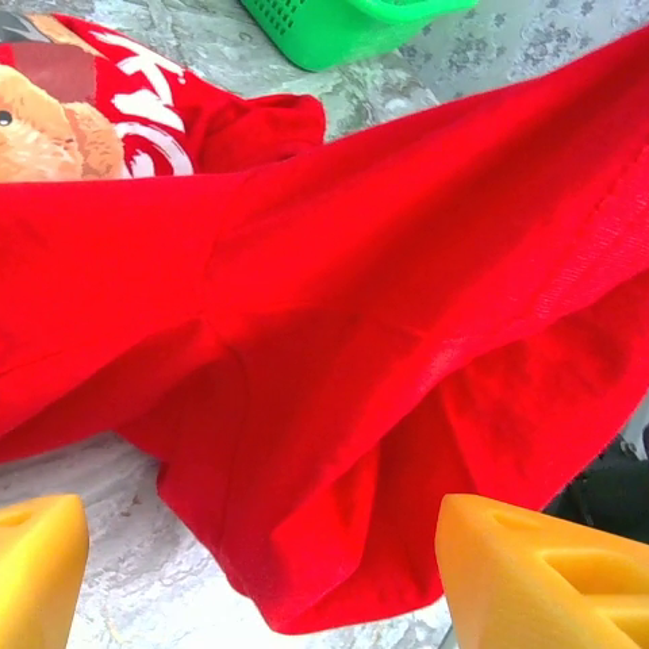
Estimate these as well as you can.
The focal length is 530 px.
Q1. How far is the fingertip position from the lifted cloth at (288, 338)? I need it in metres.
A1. 0.064 m

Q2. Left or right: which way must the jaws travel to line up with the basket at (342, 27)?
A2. right

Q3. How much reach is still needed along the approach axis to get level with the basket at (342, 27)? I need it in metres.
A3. 0.427 m

